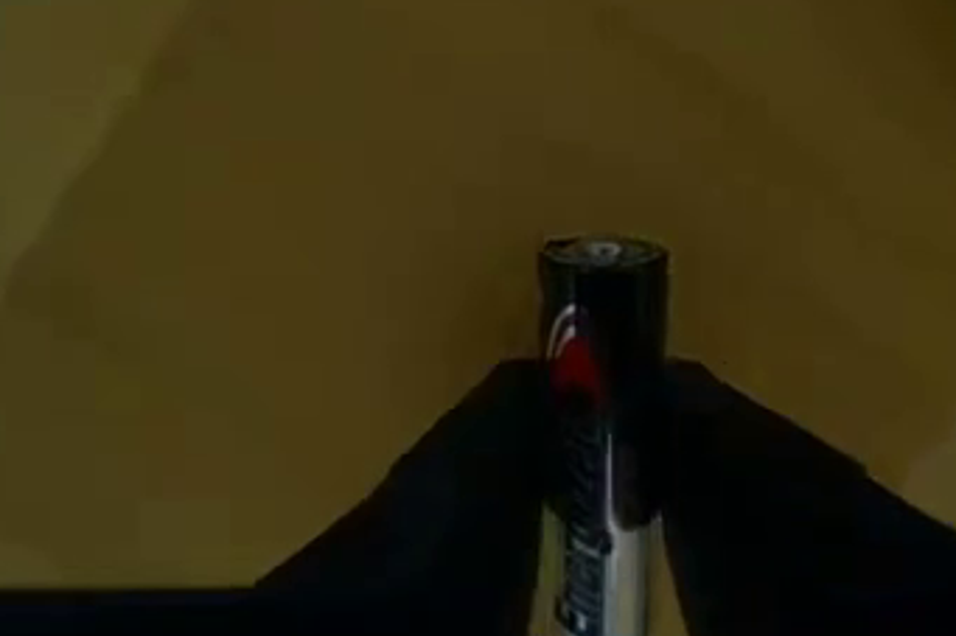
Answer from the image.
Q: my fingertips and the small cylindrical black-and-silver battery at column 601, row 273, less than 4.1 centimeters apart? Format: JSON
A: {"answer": true}
